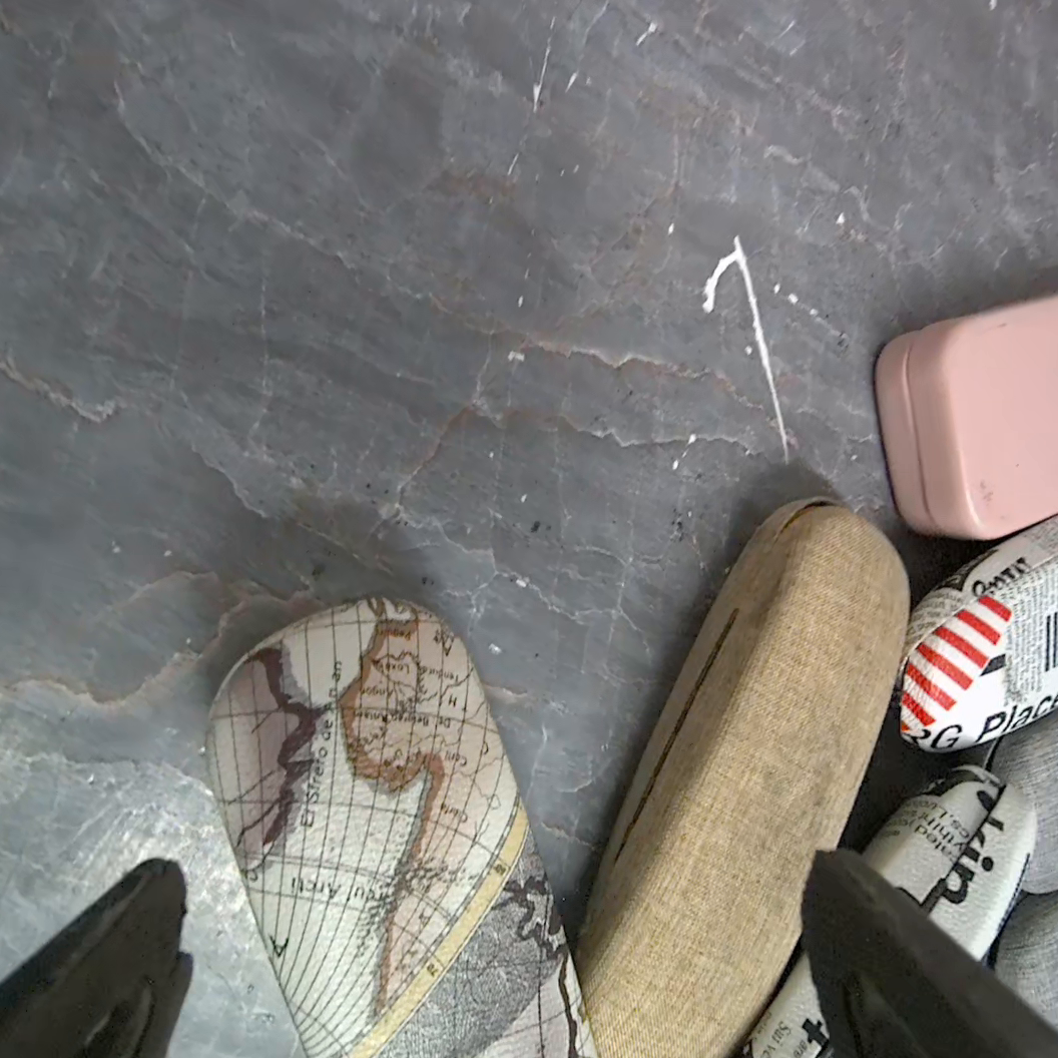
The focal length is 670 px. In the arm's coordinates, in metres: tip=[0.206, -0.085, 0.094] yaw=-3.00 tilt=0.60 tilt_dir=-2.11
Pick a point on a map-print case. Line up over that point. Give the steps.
Map-print case: pixel (404, 837)
Going straight down, the gripper lands at: (401, 777)
Offset right in the picture ≈ 0.000 m
Offset up in the picture ≈ -0.012 m
Picture right, in the arm's axes = (cos(yaw), sin(yaw)) = (cos(-3.00), sin(-3.00)) = (-0.990, -0.141)
Picture up, in the arm's axes = (-sin(yaw), cos(yaw)) = (0.141, -0.990)
Move = offset right · picture right + offset up · picture up = 0.000 · (-0.990, -0.141) + (-0.012) · (0.141, -0.990) = (-0.002, 0.012) m
Goal = tip + move = (0.206, -0.085) + (-0.002, 0.012) = (0.204, -0.073) m
Distance to move = √((-0.002)² + 0.012²) = 0.012 m
Lined up before moving (within 0.02 m)? 0.012 < 0.02, so yes
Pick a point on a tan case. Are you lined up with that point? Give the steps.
Tan case: pixel (737, 784)
Going straight down, the gripper lands at: (401, 777)
Offset right in the picture ≈ 0.092 m
Offset up in the picture ≈ -0.015 m
Picture right, in the arm's axes = (cos(yaw), sin(yaw)) = (cos(-3.00), sin(-3.00)) = (-0.990, -0.141)
Picture up, in the arm's axes = (-sin(yaw), cos(yaw)) = (0.141, -0.990)
Move = offset right · picture right + offset up · picture up = 0.092 · (-0.990, -0.141) + (-0.015) · (0.141, -0.990) = (-0.093, 0.002) m
Goal = tip + move = (0.206, -0.085) + (-0.093, 0.002) = (0.113, -0.083) m
Distance to move = √((-0.093)² + 0.002²) = 0.093 m
Lined up (within 0.02 m)? 0.093 ≥ 0.02, so no
